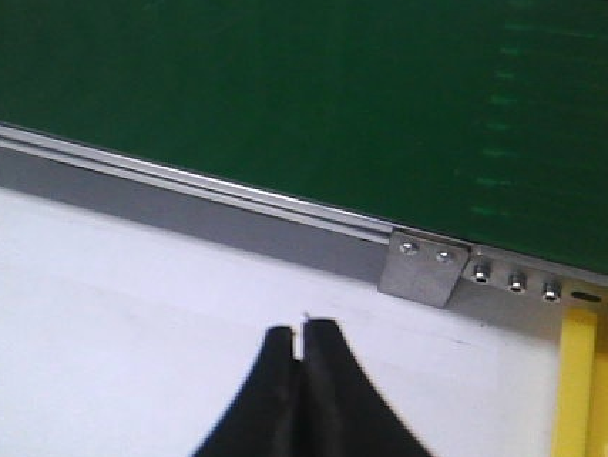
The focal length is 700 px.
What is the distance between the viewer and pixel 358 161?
1.006 feet

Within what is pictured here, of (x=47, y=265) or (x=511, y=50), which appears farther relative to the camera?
(x=47, y=265)

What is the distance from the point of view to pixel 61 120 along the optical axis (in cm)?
31.5

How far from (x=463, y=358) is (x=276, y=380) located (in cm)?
26.3

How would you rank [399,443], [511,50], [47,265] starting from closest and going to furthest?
[399,443] < [511,50] < [47,265]

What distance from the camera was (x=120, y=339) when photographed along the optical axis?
0.345 meters

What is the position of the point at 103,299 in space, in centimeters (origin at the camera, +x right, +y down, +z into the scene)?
(-10.1, 3.5, 35.4)

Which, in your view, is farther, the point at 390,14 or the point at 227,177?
the point at 390,14

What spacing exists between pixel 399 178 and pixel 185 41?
124 mm

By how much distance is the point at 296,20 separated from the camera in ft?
1.118

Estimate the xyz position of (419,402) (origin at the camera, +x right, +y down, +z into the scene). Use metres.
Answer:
(0.053, 0.080, 0.332)

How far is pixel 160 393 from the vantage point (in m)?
0.334

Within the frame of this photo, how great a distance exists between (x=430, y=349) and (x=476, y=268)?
6.3cm

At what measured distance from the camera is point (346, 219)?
0.981ft

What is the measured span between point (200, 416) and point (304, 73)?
0.547ft

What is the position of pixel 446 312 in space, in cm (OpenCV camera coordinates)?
(7.0, 4.1, 35.1)

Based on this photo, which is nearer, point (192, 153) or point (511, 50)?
point (192, 153)

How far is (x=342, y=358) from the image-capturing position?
0.101 metres

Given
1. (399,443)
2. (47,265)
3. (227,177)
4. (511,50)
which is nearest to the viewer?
(399,443)

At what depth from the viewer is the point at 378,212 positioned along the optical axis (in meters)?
0.296

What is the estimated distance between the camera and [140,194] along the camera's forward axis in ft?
1.245

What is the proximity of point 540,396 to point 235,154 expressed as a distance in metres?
0.180
